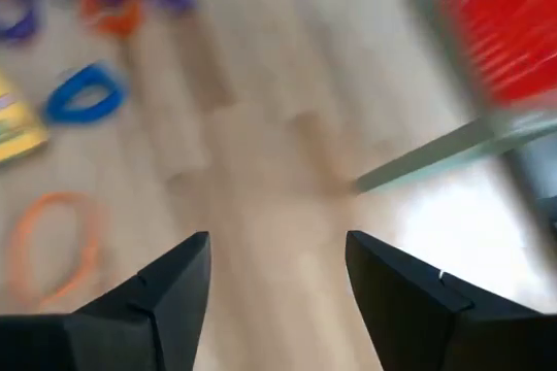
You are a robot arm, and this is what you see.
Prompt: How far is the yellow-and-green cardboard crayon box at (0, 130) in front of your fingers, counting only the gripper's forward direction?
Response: about 10.8 cm

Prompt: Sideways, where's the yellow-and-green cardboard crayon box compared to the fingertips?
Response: left by 16.9 cm

